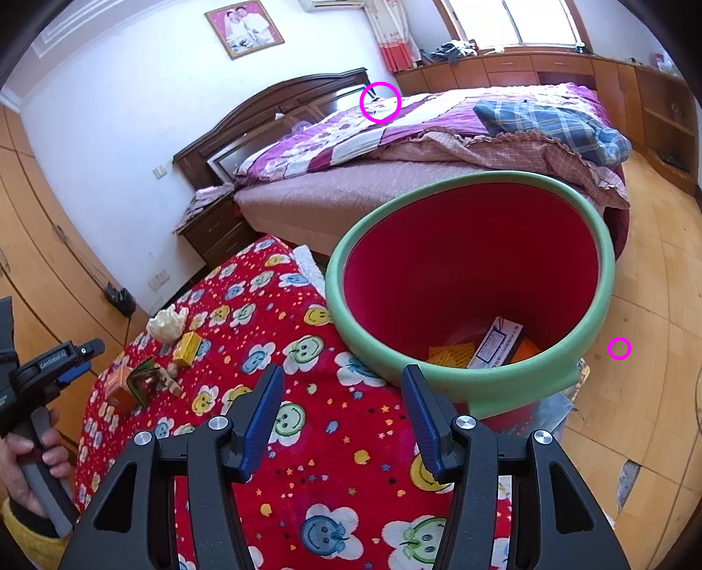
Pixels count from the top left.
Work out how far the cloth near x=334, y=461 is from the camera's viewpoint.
13.9cm
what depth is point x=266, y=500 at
13.3cm
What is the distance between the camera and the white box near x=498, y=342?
32.4cm
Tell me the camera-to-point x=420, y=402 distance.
8.8cm
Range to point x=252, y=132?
172.1cm
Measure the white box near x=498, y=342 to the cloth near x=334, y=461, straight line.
28.6cm
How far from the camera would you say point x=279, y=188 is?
119.4cm
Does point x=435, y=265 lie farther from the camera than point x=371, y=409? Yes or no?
yes
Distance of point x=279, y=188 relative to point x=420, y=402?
129.0cm
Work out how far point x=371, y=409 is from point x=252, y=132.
220.7cm
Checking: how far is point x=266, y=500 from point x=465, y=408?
13.7cm
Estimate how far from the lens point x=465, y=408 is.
13.9cm
